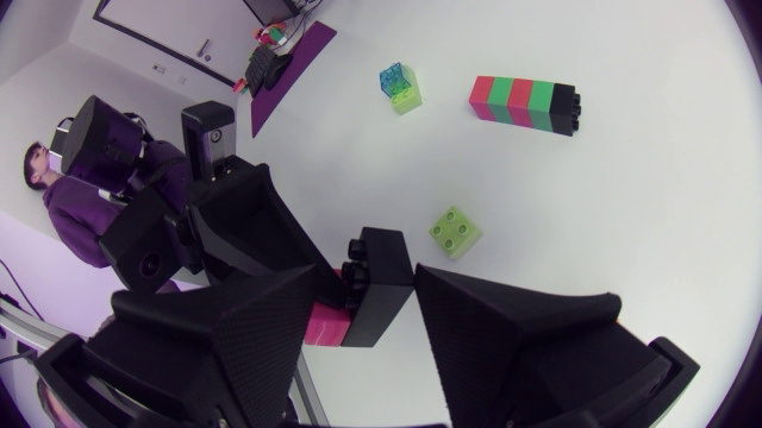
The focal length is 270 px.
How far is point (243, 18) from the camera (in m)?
1.735
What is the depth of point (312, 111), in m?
0.481
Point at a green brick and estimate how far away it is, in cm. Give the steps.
Pixel: (456, 233)
Edge pixels: (440, 247), (468, 219)
Size in the image = sqrt((468 - 440)**2 + (247 - 219)**2) = 40 px
True size ~ 3.1 cm
Depth = focal length * true size / size in the image = 270 * 3.1 / 40 = 20.9 cm
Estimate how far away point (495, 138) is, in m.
0.227
